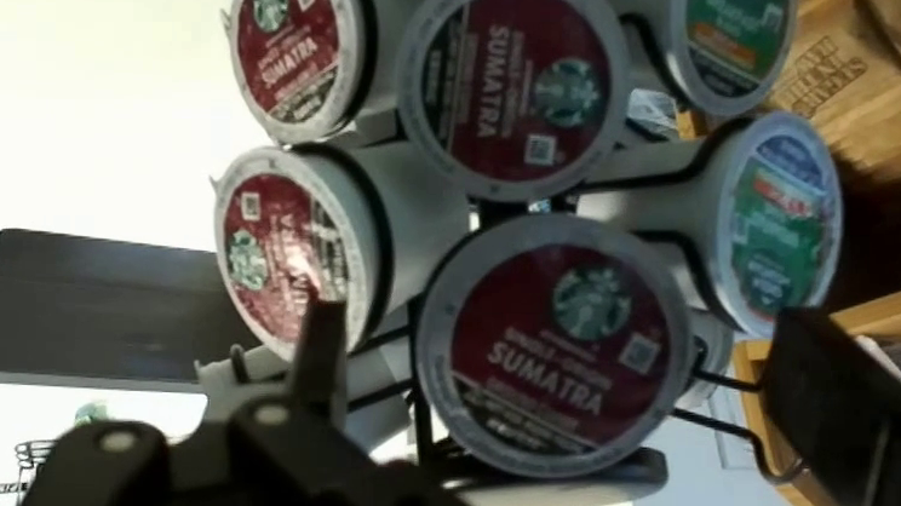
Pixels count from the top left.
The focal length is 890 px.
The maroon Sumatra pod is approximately 5 centimetres in width.
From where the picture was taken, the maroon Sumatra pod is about 16 centimetres away.
